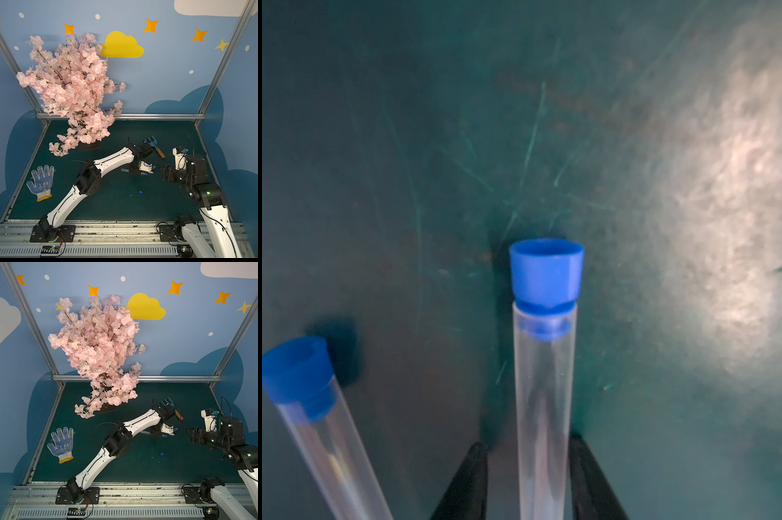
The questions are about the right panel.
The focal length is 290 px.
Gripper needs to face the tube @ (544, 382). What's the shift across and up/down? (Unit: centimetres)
right: 0.4, then up: 3.3
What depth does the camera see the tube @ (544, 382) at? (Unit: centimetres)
7.4
